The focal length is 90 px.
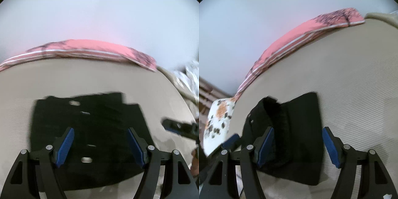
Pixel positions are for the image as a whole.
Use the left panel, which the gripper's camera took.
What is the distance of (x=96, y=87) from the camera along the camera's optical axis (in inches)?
12.75

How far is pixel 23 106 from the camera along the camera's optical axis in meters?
0.219

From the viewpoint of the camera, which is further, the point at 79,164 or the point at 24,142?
the point at 24,142

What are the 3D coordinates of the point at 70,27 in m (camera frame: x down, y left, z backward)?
(-0.441, 0.174, -0.431)

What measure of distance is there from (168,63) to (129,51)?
0.600 metres

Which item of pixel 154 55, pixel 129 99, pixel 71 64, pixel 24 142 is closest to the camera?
pixel 24 142

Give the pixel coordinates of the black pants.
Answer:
(90, 134)

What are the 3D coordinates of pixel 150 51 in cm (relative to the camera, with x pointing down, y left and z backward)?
(-39.7, -41.9, -62.0)

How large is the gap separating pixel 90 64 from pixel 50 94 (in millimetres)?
237

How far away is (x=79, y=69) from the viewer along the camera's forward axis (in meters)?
0.372

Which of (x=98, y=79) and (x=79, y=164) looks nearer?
(x=79, y=164)

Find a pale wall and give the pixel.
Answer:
(99, 20)

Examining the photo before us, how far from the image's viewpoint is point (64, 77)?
0.326 meters

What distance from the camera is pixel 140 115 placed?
0.275 meters

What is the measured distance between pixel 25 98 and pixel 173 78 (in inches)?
34.70

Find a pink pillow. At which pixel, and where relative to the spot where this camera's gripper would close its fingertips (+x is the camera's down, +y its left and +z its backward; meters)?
(84, 49), offset (-0.272, 0.070, -0.258)

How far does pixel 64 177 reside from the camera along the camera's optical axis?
0.118 metres

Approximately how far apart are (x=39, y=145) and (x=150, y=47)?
860mm

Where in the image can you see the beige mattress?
[15,92]

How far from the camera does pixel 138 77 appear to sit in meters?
0.434

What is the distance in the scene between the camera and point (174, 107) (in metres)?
0.350
